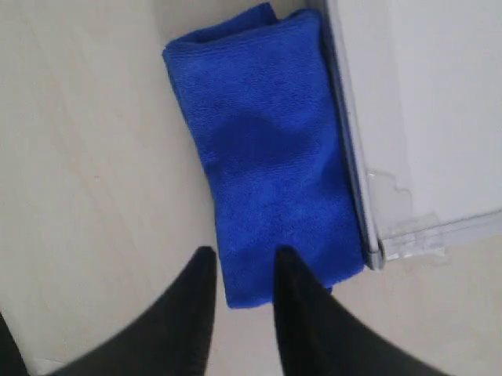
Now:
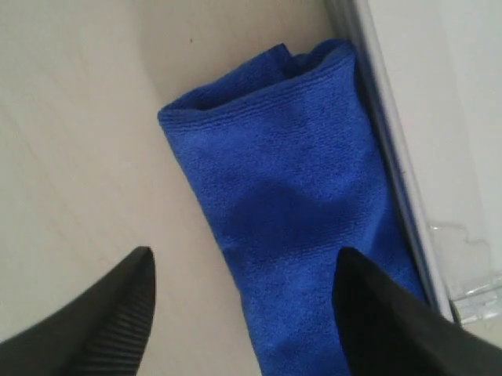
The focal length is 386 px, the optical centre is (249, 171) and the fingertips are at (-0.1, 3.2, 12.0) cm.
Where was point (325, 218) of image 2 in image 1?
[288, 144]
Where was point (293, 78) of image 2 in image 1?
[274, 25]
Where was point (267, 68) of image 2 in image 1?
[254, 20]
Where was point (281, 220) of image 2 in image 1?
[254, 142]
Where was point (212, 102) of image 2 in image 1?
[209, 38]
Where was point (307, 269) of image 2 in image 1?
[270, 182]
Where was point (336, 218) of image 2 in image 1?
[296, 145]
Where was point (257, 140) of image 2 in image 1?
[242, 73]
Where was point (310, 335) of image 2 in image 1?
[266, 244]
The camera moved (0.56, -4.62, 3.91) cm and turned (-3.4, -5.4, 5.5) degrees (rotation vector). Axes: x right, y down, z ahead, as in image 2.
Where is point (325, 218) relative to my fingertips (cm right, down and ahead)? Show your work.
In image 1: (288, 144)
Lens distortion: small
Corrected for the turn = (288, 144) rotated by (3.4, 5.4, -5.5) degrees = (322, 115)
Shift in y = 115 − 218 = -103 px
Pixels from centre = 115 − 171 = -56 px
Depth = (focal length × move down − pixels from centre × move ahead) ÷ shift = (386 × (-4.62) − (-56) × 3.91) ÷ (-103) = (-1783.32 − (-218.96)) ÷ (-103) = -1564.36 ÷ (-103) = 15.2 cm
Right of the camera = (x − centre x) × depth ÷ focal length = (325 − 249) × 15.2 ÷ 386 = 3.0 cm
Down from the camera = (y − centre y) × depth ÷ focal length = (218 − 171) × 15.2 ÷ 386 = 1.9 cm
Offset = (right, down, depth) − fingertips = (3.0, 1.9, 15.2) − (-0.1, 3.2, 12.0) = (3.1, -1.3, 3.2) cm
Between the fingers? no
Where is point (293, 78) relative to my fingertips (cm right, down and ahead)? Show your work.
In image 1: (274, 25)
Lens distortion: small
Corrected for the turn = (274, 25) rotated by (3.4, 5.4, -5.5) degrees = (296, -7)
Shift in y = -7 − 78 = -85 px
Pixels from centre = -7 − 171 = -178 px
Depth = (focal length × move down − pixels from centre × move ahead) ÷ shift = (386 × (-4.62) − (-178) × 3.91) ÷ (-85) = (-1783.32 − (-695.98)) ÷ (-85) = -1087.34 ÷ (-85) = 12.8 cm
Right of the camera = (x − centre x) × depth ÷ focal length = (293 − 249) × 12.8 ÷ 386 = 1.5 cm
Down from the camera = (y − centre y) × depth ÷ focal length = (78 − 171) × 12.8 ÷ 386 = -3.1 cm
Offset = (right, down, depth) − fingertips = (1.5, -3.1, 12.8) − (-0.1, 3.2, 12.0) = (1.6, -6.3, 0.8) cm
Between the fingers? no
